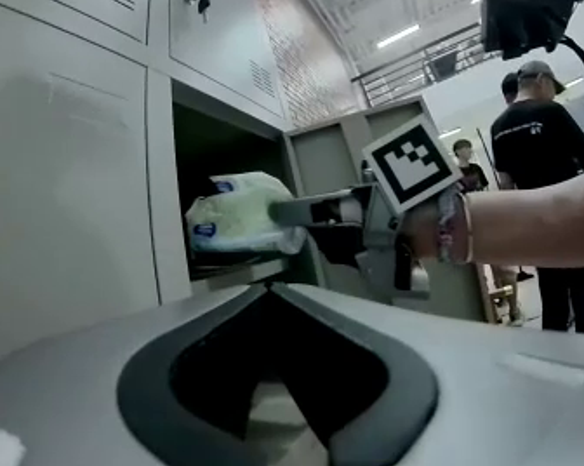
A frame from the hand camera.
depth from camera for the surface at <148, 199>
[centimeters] 19.0 cm from the camera.
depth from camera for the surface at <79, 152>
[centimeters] 14.0 cm from the camera.
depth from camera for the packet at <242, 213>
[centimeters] 31.0 cm from the camera.
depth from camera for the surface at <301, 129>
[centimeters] 43.7 cm from the camera.
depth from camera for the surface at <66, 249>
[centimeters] 13.0 cm from the camera.
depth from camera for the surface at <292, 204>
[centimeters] 27.7 cm from the camera.
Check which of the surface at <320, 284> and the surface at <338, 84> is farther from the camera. the surface at <338, 84>
